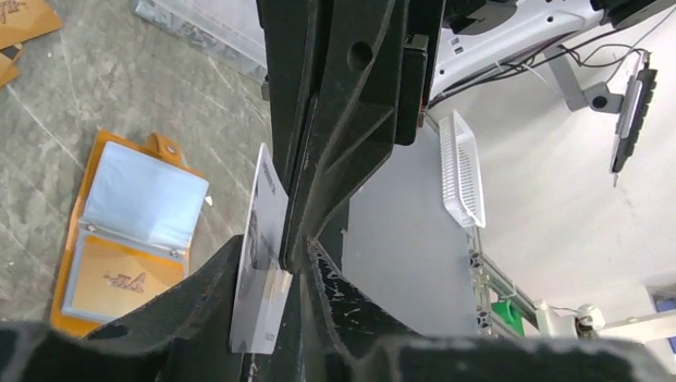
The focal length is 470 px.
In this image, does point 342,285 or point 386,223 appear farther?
point 386,223

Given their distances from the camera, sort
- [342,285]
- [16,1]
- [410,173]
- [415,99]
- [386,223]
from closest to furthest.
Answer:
1. [342,285]
2. [415,99]
3. [16,1]
4. [386,223]
5. [410,173]

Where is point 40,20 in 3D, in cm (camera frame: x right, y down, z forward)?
(-24.2, -13.9, 35.8)

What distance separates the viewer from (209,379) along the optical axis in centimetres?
7.1

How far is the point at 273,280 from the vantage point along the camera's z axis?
16.9 cm

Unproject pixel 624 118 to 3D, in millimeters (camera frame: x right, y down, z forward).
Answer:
(449, -115, 780)

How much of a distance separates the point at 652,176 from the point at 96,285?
159.4cm

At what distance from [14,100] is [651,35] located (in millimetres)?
1154

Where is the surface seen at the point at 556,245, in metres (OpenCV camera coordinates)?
(0.813, 0.204, 1.835)

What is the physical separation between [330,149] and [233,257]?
65mm

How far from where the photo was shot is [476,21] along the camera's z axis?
292 mm

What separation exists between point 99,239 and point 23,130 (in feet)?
0.32

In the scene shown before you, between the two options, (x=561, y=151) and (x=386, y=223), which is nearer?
(x=386, y=223)

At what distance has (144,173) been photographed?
36.0cm

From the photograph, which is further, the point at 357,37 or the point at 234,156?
the point at 234,156

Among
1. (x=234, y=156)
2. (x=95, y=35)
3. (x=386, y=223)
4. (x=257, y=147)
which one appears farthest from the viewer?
(x=386, y=223)

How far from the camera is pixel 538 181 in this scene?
1488 millimetres

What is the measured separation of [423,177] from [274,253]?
0.74 m

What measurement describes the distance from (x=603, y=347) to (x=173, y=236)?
38.1cm

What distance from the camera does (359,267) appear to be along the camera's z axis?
60.7cm

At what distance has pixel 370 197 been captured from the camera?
0.69m

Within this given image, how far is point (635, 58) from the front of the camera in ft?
3.13

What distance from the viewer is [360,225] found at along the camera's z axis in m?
0.65
